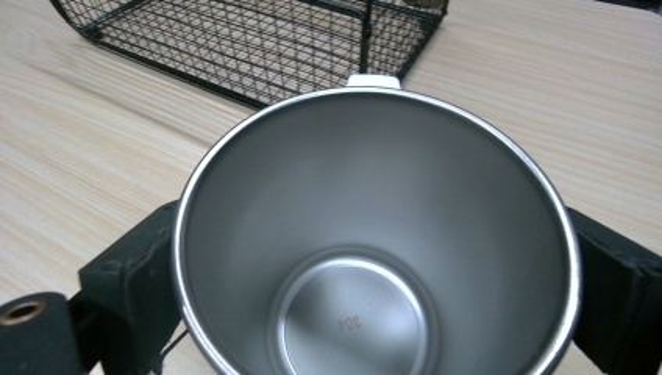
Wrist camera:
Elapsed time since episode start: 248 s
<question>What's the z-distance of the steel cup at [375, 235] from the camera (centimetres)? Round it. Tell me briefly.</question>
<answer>Close to 10 cm.</answer>
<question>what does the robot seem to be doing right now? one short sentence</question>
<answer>It seems to be gripping or handling a metal cup over the table.</answer>
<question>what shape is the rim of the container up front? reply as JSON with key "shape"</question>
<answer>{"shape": "round"}</answer>
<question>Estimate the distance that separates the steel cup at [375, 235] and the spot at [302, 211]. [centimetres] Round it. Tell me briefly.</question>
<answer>Close to 2 cm.</answer>
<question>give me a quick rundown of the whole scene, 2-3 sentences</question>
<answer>A wrist camera looks down into an empty grey metal cup sitting between two black gripper fingers. Behind it is a black wire mesh basket, on a light wood-grain surface.</answer>
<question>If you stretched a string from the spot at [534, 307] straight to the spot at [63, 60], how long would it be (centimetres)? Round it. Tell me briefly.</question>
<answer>42 cm</answer>
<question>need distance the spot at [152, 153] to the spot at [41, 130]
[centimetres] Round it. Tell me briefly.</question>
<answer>Roughly 10 cm in a straight line.</answer>
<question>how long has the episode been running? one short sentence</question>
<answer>The episode has been running for 248 s.</answer>
